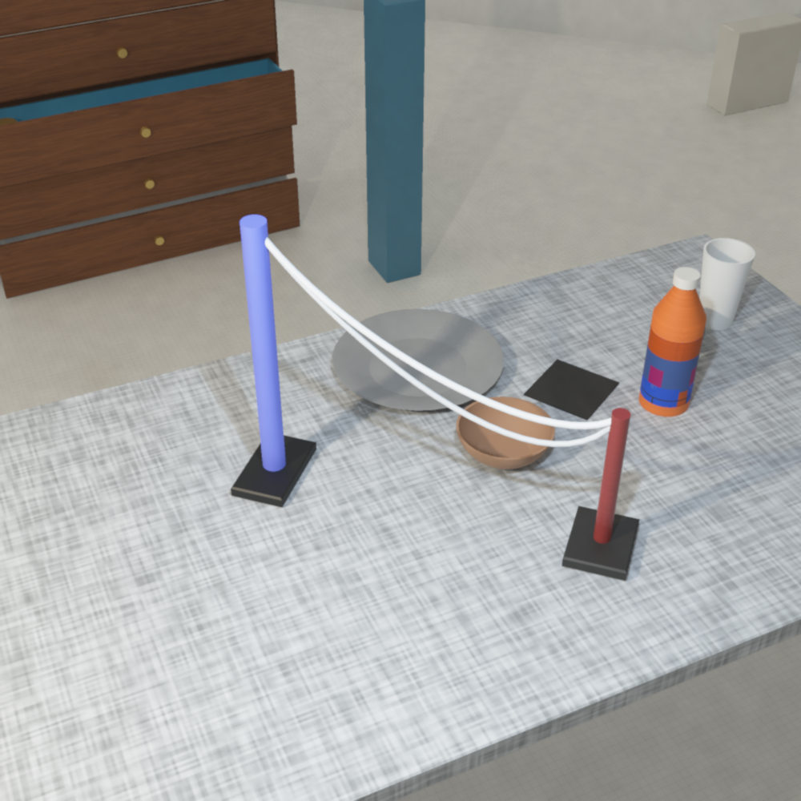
What's the camera depth reading for the bottle seen at (674, 348)? Answer in a sentence. The bottle seen at (674, 348) lies at roughly 1.38 m from the camera.
Of the two, the surface at (777, 632) and the bowl seen at (497, 444), which one is farther back? Answer in a sentence. Between the bowl seen at (497, 444) and the surface at (777, 632), the one that lies farther from the camera is the bowl seen at (497, 444).
Please give distance of the tile seen at (572, 389) from the plate seen at (429, 345). Answer in a sentence. The real-world distance between the tile seen at (572, 389) and the plate seen at (429, 345) is approximately 0.20 m.
the depth at the tile seen at (572, 389)? Answer in a sentence. From where the picture was taken, the tile seen at (572, 389) is about 1.49 m away.
camera to the plate seen at (429, 345) distance pls
Answer in a sentence. The distance between the lens and the plate seen at (429, 345) is 1.56 m.
distance from camera to the surface at (432, 341)? Answer in a sentence. Seen from the camera, the surface at (432, 341) lies at a depth of 1.57 m.
Which is closer: the surface at (3, 351), the surface at (722, 268)? Answer in a sentence. Comparing the surface at (3, 351) and the surface at (722, 268), the smaller distance from the camera belongs to the surface at (722, 268).
